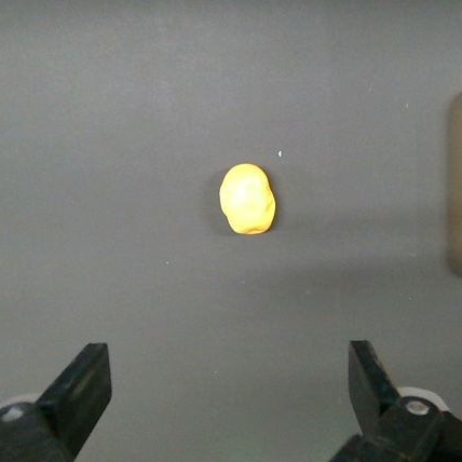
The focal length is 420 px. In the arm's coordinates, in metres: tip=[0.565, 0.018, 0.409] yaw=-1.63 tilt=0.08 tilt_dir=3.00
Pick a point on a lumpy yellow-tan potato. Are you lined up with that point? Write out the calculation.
Lumpy yellow-tan potato: at (247, 201)
Going straight down, the gripper lands at: (250, 211)
Offset right in the image ≈ -0.004 m
Offset up in the image ≈ 0.013 m
Image right, in the arm's axes = (cos(yaw), sin(yaw)) = (cos(-1.63), sin(-1.63)) = (-0.059, -0.998)
Image up, in the arm's axes = (-sin(yaw), cos(yaw)) = (0.998, -0.059)
Move = offset right · image right + offset up · image up = -0.004 · (-0.059, -0.998) + 0.013 · (0.998, -0.059) = (0.013, 0.003) m
Target = tip + move = (0.565, 0.018) + (0.013, 0.003) = (0.578, 0.021) m
Length of the move = √(0.013² + 0.003²) = 0.013 m
Lined up (within 0.02 m)? 0.013 < 0.02, so yes
